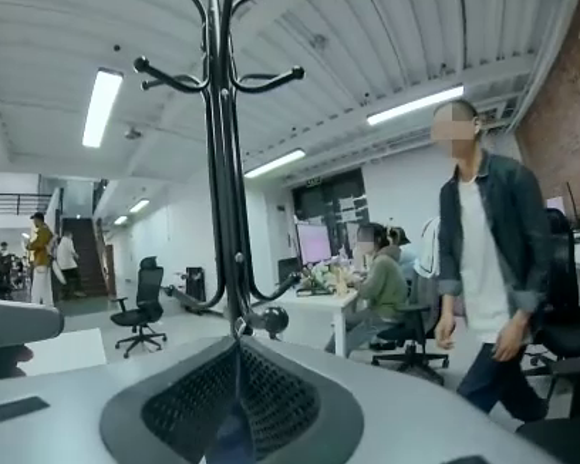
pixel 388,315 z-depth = 145 centimeters
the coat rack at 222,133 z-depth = 29 centimeters
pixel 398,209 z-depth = 421 centimeters
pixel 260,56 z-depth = 175 centimeters
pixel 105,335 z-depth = 206 centimeters
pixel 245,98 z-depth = 235 centimeters
